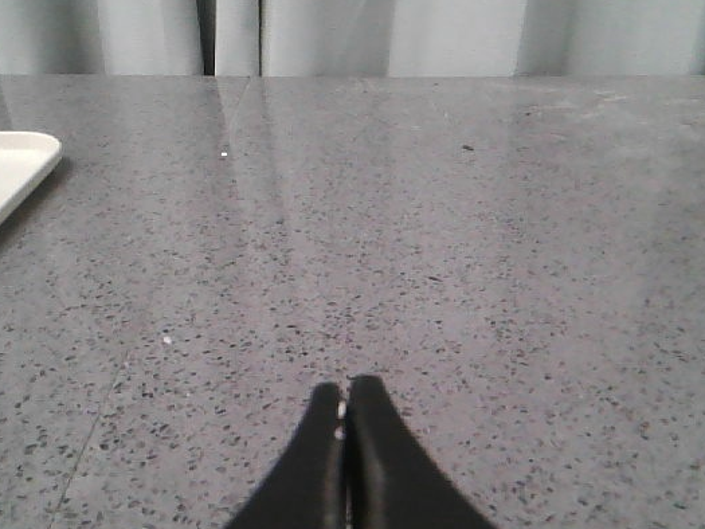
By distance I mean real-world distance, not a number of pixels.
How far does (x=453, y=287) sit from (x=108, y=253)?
6.38 inches

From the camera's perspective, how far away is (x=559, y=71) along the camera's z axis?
2.136 feet

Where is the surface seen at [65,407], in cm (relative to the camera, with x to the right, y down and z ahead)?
(-9.6, 4.8, 22.2)

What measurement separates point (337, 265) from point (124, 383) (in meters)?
0.112

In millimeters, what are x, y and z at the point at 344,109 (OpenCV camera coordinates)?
(-6, -121, 513)

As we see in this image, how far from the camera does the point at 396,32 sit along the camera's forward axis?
62.8cm

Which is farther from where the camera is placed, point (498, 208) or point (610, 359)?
point (498, 208)

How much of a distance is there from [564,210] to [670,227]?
0.052 metres

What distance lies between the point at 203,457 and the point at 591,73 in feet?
1.904

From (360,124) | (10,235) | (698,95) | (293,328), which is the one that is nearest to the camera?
(293,328)

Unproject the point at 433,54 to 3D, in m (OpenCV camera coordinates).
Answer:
(0.077, -0.200, 0.629)

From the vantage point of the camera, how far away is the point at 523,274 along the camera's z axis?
11.85 inches

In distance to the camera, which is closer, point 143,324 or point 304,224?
point 143,324

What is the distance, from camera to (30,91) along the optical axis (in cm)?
54.1

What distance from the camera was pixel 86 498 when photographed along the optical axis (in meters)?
0.190

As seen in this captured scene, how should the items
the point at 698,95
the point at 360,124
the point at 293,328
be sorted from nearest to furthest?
the point at 293,328
the point at 360,124
the point at 698,95

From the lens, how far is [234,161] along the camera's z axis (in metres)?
0.416

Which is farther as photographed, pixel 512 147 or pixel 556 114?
pixel 556 114

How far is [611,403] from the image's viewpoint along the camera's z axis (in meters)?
0.228

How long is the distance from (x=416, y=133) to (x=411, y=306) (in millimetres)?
223

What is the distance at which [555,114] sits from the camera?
1.674 feet

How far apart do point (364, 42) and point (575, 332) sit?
438 millimetres

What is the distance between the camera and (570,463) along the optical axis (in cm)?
20.4
